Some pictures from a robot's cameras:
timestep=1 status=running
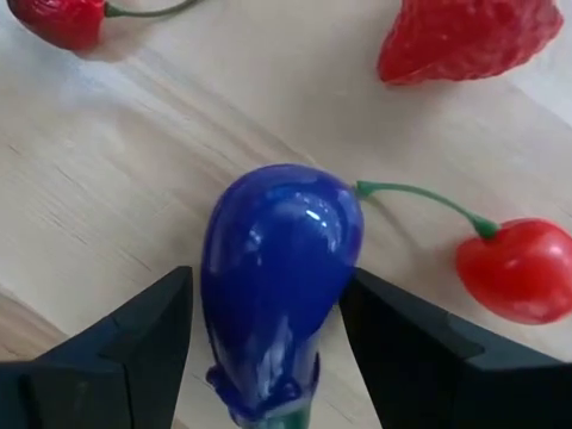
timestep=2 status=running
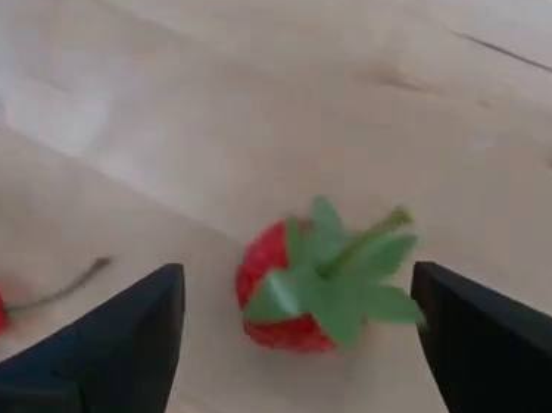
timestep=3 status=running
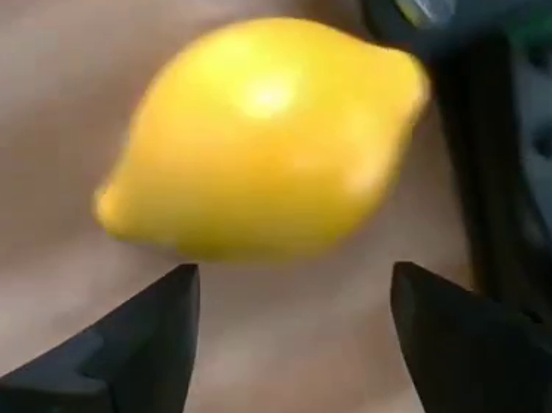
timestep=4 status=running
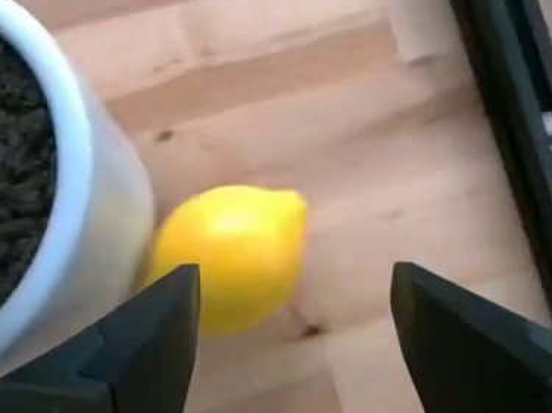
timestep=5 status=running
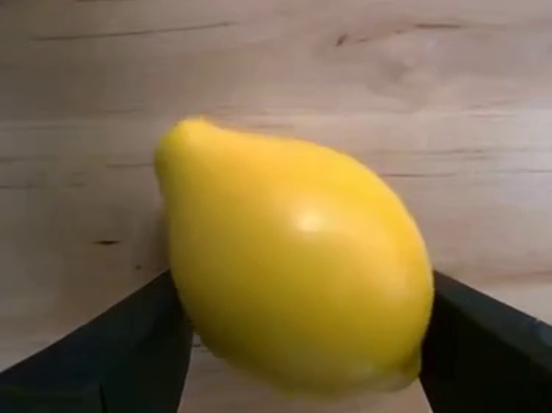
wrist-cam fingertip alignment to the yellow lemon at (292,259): Left by 5 mm / up by 23 mm
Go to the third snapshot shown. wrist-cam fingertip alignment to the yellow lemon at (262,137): Left by 10 mm / up by 37 mm
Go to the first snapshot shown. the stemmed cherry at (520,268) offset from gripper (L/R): Right by 53 mm
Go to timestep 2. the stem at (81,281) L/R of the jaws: Left
